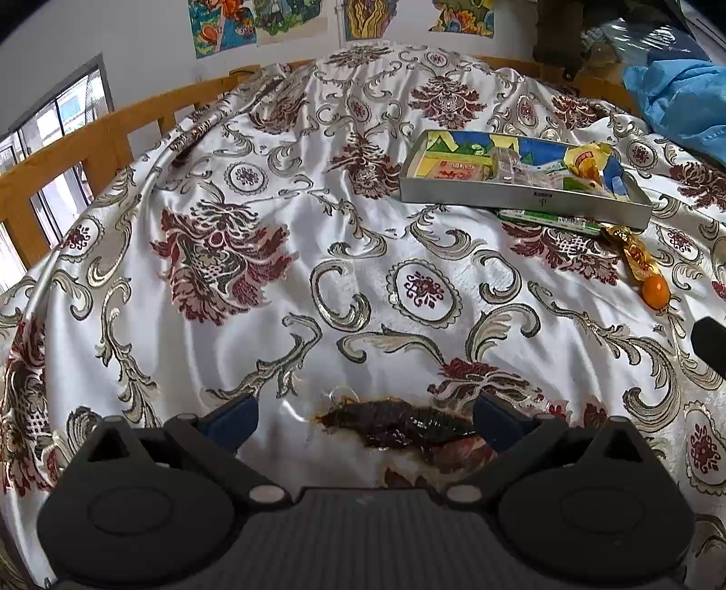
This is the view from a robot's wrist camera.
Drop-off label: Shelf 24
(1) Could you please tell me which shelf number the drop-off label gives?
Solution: The label gives shelf 24.
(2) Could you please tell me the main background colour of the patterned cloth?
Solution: White or silvery white
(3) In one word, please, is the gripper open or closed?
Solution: Open
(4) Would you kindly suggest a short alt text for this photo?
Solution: Gripper over a patterned cloth with a tray of packets
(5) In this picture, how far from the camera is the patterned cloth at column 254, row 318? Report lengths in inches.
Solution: 9.8 inches
